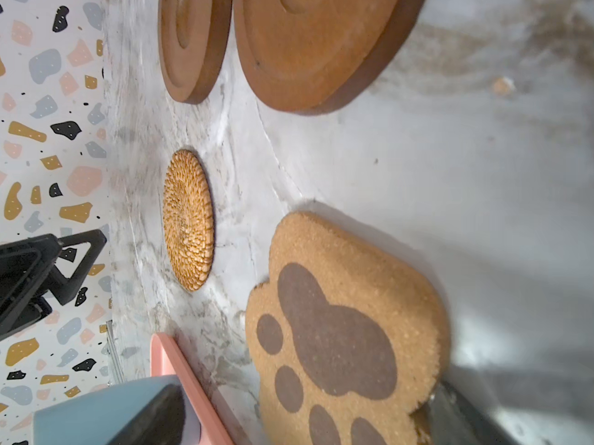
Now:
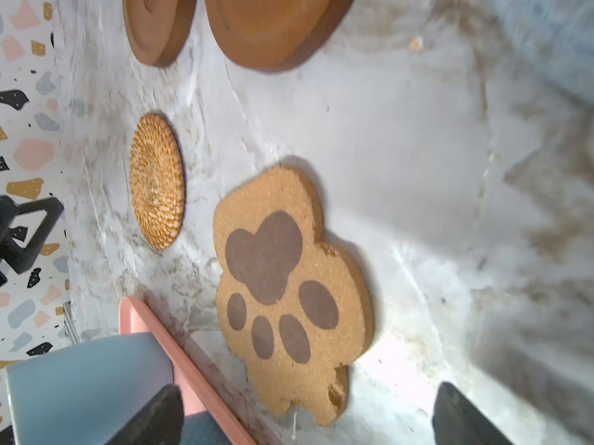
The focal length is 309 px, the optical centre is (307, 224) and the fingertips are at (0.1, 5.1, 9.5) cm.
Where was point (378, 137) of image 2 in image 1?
[446, 202]
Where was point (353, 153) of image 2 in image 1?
[411, 217]
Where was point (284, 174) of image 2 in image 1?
[319, 231]
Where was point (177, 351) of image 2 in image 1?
[203, 401]
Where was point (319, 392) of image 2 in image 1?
out of view
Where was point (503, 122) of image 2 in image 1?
out of view
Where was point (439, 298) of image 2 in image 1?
[541, 439]
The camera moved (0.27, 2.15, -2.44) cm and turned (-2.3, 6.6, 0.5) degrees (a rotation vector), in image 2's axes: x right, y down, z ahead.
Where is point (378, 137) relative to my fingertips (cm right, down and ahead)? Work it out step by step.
In image 1: (446, 202)
Lens distortion: small, but non-square pixels can throw off triangulation
Estimated depth ≈ 12.0 cm
Right of the camera ≈ 2.8 cm
Down from the camera ≈ -3.2 cm
Offset = (right, down, depth) − fingertips = (2.8, -3.2, 12.0) − (0.1, 5.1, 9.5) = (2.7, -8.3, 2.5) cm
Is that point where the fingertips would close? no
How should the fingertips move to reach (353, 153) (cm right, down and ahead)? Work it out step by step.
In image 1: (411, 217)
Lens distortion: small
With the camera's turn undone = (411, 217) rotated by (2.3, -6.6, -0.5) degrees = (373, 204)
Parallax in y = 204 − 153 = 51 px
Pixels from centre = 204 − 224 = -20 px
Depth = (focal length × move down − pixels from centre × move ahead) ÷ parallax = (309 × 2.15 − (-20) × (-2.44)) ÷ 51 = (664.35 − 48.8) ÷ 51 = 615.55 ÷ 51 = 12.1 cm
Right of the camera ≈ 1.8 cm
Down from the camera ≈ -2.6 cm
Offset = (right, down, depth) − fingertips = (1.8, -2.6, 12.1) − (0.1, 5.1, 9.5) = (1.7, -7.7, 2.6) cm
Is that point where the fingertips would close? no
